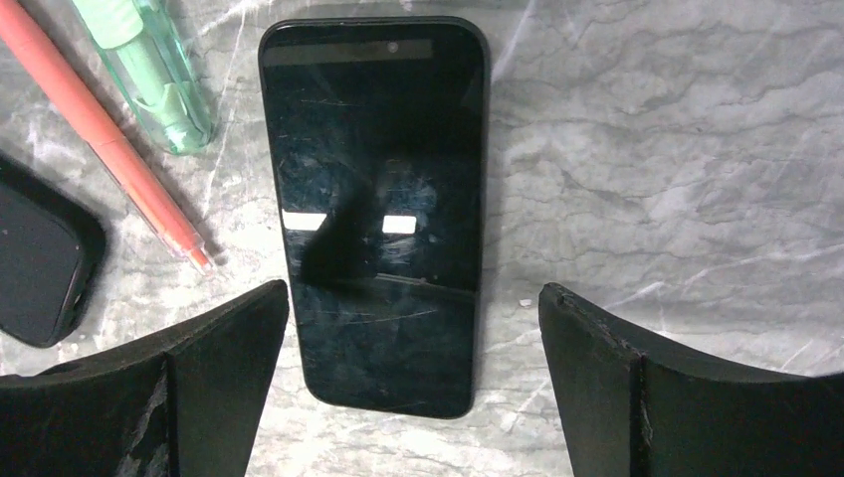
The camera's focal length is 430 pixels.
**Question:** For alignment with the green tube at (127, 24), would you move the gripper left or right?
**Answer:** left

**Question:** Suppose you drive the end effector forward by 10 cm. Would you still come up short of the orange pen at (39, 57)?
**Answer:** no

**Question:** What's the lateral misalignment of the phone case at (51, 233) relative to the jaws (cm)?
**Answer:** left: 14.1 cm

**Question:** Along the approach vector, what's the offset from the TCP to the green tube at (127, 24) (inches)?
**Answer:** 2.0 in

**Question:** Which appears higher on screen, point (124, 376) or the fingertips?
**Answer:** the fingertips

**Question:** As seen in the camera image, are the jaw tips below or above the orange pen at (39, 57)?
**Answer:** below

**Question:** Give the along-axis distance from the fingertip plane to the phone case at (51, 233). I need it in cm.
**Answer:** 2.5 cm

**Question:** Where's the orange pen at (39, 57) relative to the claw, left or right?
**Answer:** left

